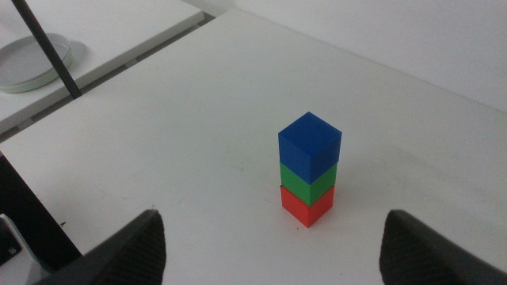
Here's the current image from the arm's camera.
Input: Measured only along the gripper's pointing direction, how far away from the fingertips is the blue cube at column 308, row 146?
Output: 25.3 centimeters along the approach axis.
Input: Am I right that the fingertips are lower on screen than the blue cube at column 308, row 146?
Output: Yes.
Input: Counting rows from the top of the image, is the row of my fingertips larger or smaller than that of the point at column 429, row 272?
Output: The row number is smaller for the fingertips.
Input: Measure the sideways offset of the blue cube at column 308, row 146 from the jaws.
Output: 5.0 centimeters to the right, approximately.
